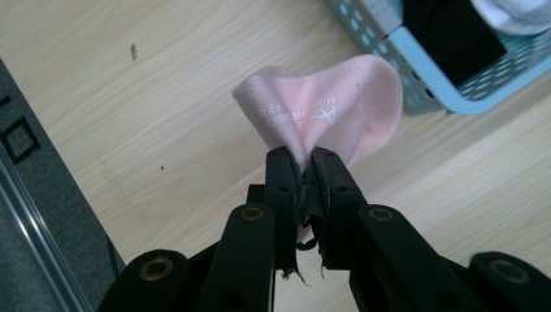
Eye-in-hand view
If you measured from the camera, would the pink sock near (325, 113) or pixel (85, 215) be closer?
Going with the pink sock near (325, 113).
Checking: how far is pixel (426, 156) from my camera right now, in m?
That's 0.24m.
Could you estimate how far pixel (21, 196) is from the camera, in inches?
Roughly 38in.
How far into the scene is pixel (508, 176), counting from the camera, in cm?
That's 24cm.
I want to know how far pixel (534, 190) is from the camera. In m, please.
Roughly 0.24m.
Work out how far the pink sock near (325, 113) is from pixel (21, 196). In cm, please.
About 124cm, straight-line.
